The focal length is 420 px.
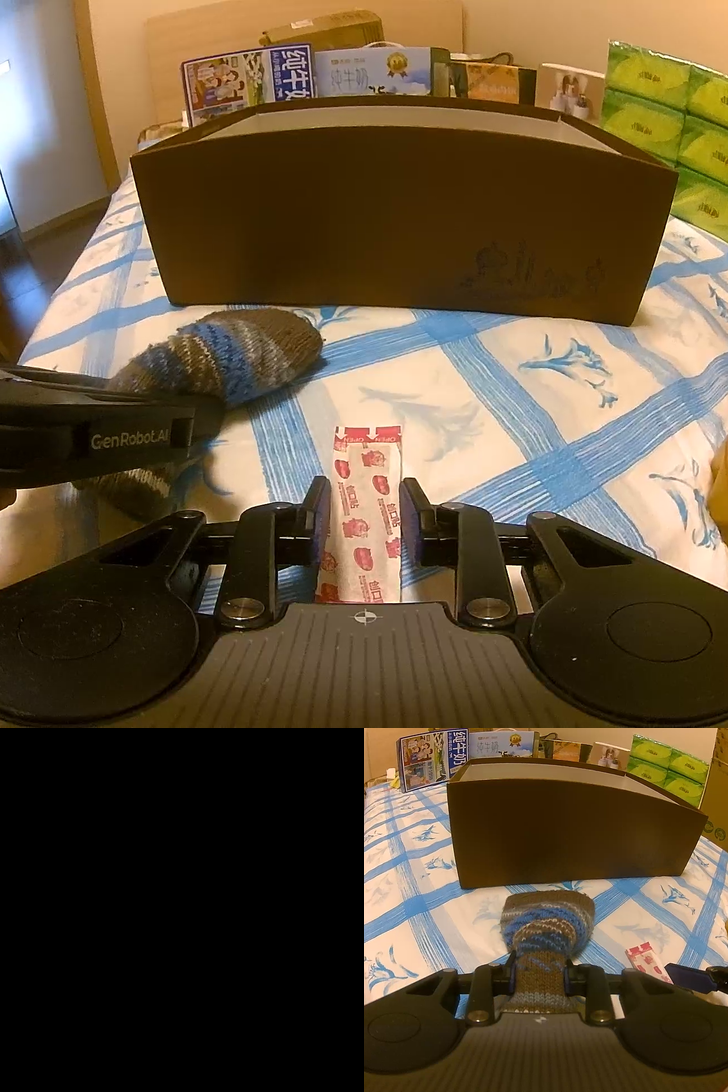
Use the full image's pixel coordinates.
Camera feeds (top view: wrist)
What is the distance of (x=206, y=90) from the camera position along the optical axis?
0.682m

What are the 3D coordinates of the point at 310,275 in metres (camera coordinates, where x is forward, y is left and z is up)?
(0.260, 0.034, 0.057)

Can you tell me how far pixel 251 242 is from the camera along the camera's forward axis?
0.248 meters

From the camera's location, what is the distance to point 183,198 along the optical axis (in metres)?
0.230

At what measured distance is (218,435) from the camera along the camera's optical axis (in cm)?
19.2

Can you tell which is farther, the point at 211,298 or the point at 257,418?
the point at 211,298

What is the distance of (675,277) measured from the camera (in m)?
0.308

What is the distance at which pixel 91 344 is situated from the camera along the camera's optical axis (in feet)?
0.850

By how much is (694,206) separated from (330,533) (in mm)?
625

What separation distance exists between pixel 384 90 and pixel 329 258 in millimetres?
719

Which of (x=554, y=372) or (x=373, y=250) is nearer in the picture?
(x=554, y=372)

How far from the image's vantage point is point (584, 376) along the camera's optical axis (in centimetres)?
21.4

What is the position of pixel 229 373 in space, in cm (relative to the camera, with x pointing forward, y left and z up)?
(18.7, 6.2, -0.4)

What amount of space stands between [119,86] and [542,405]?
1.787 metres

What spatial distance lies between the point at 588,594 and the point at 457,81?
0.857 metres

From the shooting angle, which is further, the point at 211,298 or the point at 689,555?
the point at 211,298

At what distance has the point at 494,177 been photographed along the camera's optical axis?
7.99 inches

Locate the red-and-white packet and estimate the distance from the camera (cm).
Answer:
[368,494], 15.8 cm
